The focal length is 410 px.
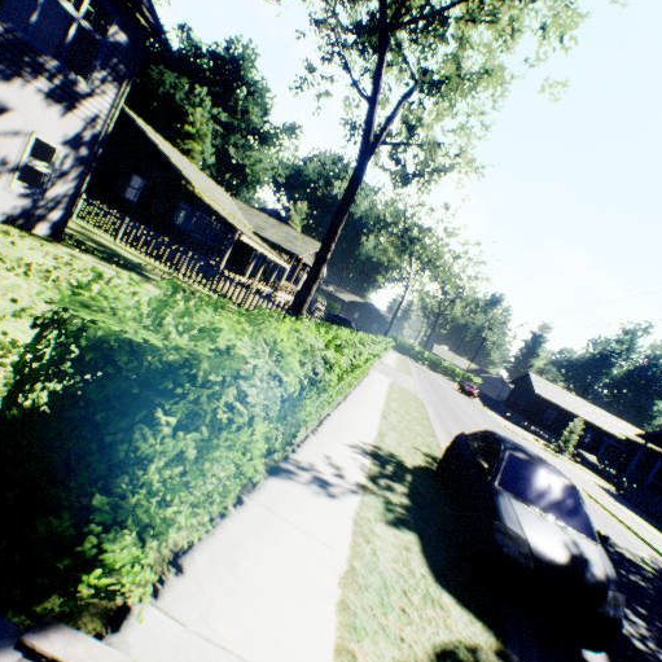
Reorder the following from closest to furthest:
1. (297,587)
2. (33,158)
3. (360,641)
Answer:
(360,641) < (297,587) < (33,158)

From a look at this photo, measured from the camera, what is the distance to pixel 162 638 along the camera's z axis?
7.72 feet

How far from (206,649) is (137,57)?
1555 centimetres

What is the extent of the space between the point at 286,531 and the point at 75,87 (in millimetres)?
13255

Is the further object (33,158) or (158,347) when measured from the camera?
(33,158)

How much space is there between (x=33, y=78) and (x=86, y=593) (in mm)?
12785

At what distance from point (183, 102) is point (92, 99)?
5225cm

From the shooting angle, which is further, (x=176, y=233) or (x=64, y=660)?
(x=176, y=233)

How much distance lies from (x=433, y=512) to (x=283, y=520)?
3.29 meters

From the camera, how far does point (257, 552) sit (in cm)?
346

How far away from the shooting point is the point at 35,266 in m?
9.26

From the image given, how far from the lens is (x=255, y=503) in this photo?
4.20m

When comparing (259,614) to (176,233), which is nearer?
(259,614)

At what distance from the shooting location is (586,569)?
4.60 metres

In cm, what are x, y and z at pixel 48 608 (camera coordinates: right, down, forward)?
(-156, 155, 226)

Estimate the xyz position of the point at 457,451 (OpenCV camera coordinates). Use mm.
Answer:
(2469, 2357, 7771)

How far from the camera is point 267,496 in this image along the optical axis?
14.5 ft

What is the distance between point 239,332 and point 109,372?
173 centimetres

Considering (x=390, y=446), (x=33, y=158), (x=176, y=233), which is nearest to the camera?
(x=390, y=446)

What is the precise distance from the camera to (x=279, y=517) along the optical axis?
4.15m

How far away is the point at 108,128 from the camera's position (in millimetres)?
13285

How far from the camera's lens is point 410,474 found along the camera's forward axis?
7743mm

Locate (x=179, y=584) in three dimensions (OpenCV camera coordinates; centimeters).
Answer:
(-104, 175, 277)
